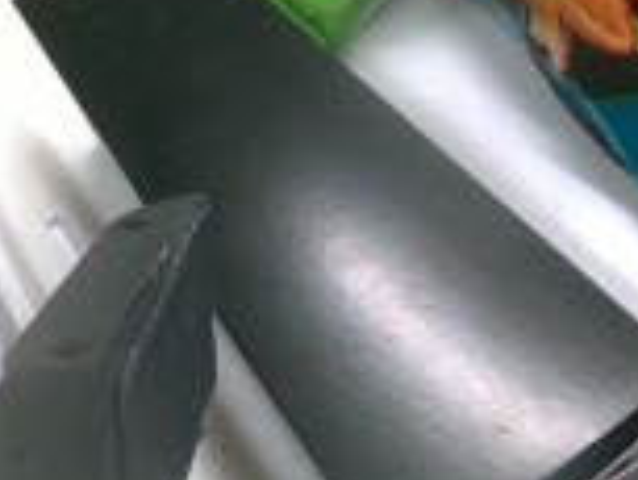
Query: How far is pixel (448, 77) away from the box at (327, 248)? Tell me briefly.
Result: The straight-line distance between pixel (448, 77) and the box at (327, 248) is 4.7 inches.
Query: Distance of the box at (327, 248) from the lens? Tell me briefly.
Result: The distance from the camera to the box at (327, 248) is 6.0 inches.
Query: What depth does the camera see pixel (585, 323) at? Tell me briefly.
Result: The distance between the lens and pixel (585, 323) is 5.1 inches.
Query: Looking at this photo, is pixel (168, 18) farther from the camera than pixel (360, 427)?
Result: yep
Query: Depth of pixel (444, 73) from the viewer? Tell me briefly.
Result: In this image, the depth of pixel (444, 73) is roughly 10.1 inches.
Query: What distance is pixel (427, 210) from the camera at? Tell me briefly.
Result: From the viewpoint of this photo, pixel (427, 210) is 5.9 inches away.
Query: Checking: how far is pixel (527, 352) from pixel (168, 18)? Tell me briefly.
Result: The direct distance between pixel (527, 352) and pixel (168, 18) works out to 4.8 inches.
